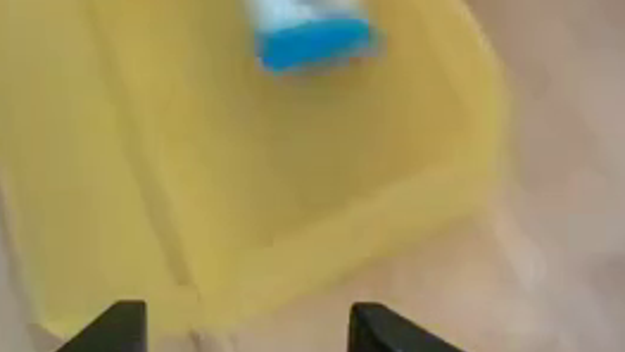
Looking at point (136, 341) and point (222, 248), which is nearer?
point (136, 341)

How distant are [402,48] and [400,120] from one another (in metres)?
0.022

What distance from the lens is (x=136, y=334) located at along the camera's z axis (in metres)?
0.091

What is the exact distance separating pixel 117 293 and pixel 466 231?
10.4 centimetres

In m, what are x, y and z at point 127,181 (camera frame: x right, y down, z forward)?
(-0.065, 0.002, 0.265)

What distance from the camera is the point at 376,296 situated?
23.0 centimetres

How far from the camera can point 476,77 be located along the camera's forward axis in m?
0.169

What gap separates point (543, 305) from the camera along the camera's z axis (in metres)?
0.214

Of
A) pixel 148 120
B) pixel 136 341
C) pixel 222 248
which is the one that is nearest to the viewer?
pixel 136 341

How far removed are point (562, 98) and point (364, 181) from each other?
58 millimetres

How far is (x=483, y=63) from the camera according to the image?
0.167m

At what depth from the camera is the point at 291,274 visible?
22.9 cm

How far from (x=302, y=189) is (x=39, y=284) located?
0.289 feet

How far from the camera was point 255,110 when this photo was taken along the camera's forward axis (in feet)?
0.849

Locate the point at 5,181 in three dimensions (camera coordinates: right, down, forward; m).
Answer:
(-0.085, 0.001, 0.205)

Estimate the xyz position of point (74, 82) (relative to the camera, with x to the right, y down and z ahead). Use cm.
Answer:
(-8.5, -3.4, 26.8)

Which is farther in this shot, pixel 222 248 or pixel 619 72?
pixel 222 248

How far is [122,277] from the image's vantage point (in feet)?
0.778

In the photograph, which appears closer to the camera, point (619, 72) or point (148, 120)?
point (619, 72)

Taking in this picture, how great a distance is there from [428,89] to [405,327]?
0.148 metres

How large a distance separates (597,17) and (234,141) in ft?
0.370

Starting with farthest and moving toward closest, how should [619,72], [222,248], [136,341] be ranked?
1. [222,248]
2. [619,72]
3. [136,341]

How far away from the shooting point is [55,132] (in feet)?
0.790
